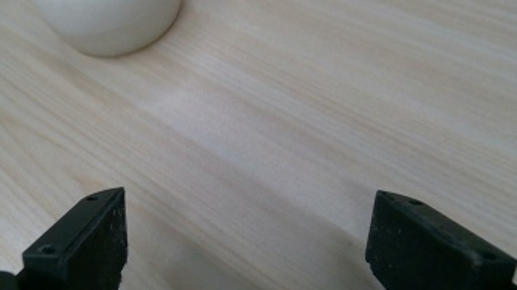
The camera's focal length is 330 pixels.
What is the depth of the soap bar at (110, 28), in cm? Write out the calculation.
Actual size ≈ 4.9 cm
Edges: (52, 28), (169, 28)
Apparent size = 169 − 52 = 117 px
Distance from the camera = focal length × actual size / apparent size = 330 × 4.9 / 117 = 13.8 cm
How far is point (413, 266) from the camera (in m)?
0.074
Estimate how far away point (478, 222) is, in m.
0.111
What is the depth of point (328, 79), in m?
0.136
